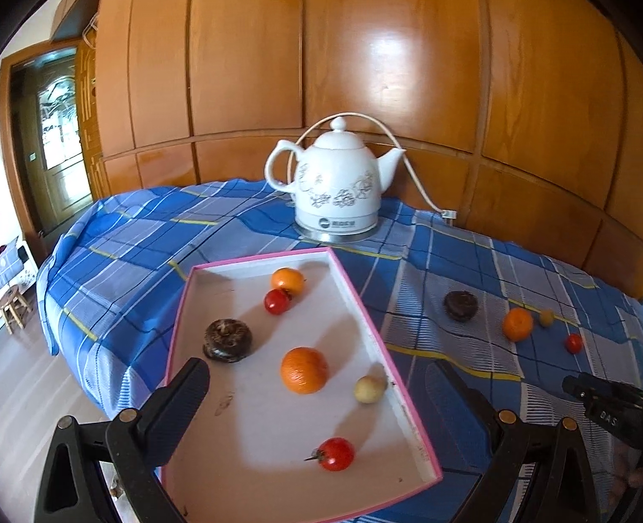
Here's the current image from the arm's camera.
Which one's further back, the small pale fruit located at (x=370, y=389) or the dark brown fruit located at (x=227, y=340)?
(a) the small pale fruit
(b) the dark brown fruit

(b)

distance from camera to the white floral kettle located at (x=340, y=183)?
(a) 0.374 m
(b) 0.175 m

(a)

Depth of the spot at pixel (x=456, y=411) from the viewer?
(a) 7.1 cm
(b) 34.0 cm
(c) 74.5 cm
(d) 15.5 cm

(a)

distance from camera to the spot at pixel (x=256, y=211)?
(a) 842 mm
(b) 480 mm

(b)

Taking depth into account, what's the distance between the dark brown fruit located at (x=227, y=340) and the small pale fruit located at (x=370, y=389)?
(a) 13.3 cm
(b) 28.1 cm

(a)

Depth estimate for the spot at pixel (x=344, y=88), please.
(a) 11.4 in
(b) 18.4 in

(b)

